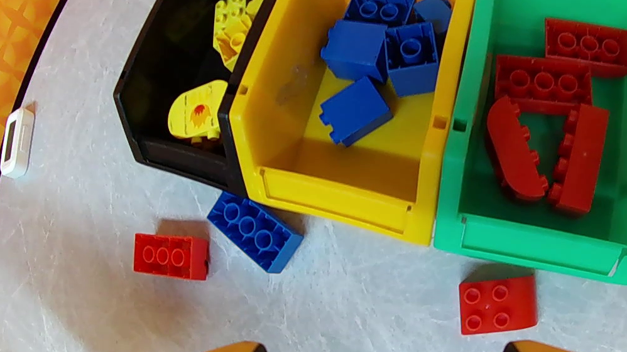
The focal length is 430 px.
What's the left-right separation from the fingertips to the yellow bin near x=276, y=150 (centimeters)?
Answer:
left: 6.4 cm
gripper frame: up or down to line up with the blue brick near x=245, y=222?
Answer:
down
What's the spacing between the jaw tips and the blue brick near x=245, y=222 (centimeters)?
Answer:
about 20.5 cm
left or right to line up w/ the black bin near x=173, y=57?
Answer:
left
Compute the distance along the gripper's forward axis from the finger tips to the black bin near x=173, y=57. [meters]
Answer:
about 0.252 m
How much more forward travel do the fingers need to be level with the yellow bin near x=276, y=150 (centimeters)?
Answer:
about 18.0 cm
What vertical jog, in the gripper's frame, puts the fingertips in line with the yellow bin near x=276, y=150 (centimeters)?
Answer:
down: 4.5 cm
